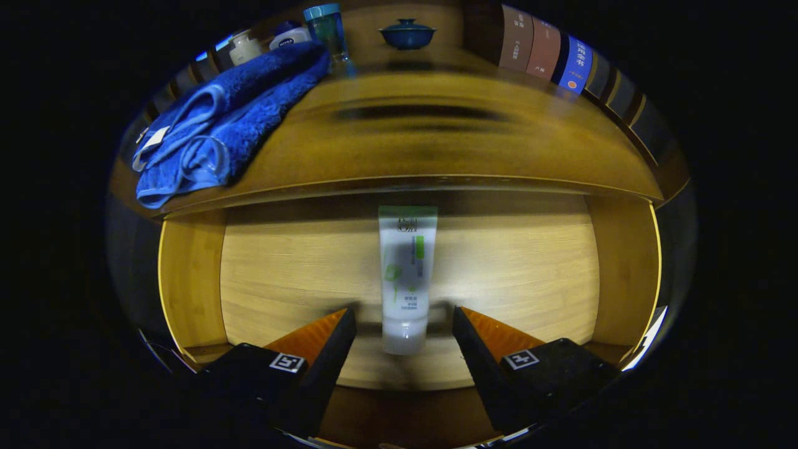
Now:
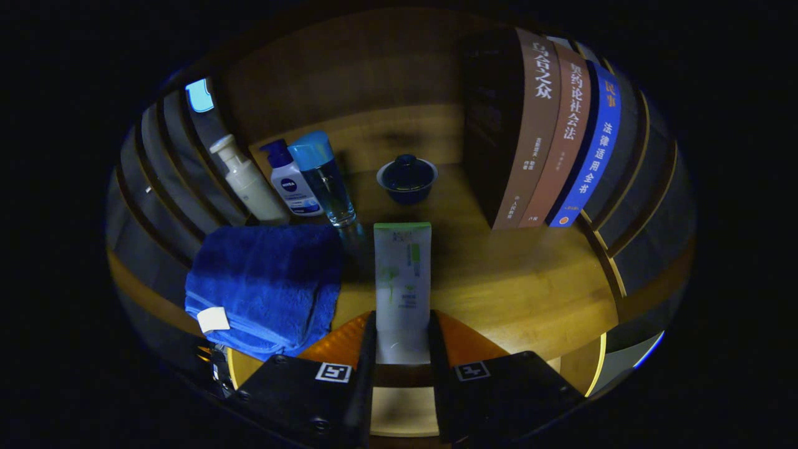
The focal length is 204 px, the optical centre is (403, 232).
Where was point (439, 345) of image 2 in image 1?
on the gripper
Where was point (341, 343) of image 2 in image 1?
on the gripper
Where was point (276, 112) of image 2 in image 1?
out of view
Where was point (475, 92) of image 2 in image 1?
out of view
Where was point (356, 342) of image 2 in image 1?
on the gripper
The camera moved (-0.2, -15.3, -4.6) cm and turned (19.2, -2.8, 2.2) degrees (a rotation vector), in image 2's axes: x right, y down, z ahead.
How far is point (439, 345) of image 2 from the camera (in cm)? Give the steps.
Same point in image 1: it moves with the camera, so can't triangulate
Depth by eye ≈ 9.1 cm
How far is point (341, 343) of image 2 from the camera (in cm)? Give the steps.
Same point in image 1: it moves with the camera, so can't triangulate
Depth by eye ≈ 9.3 cm
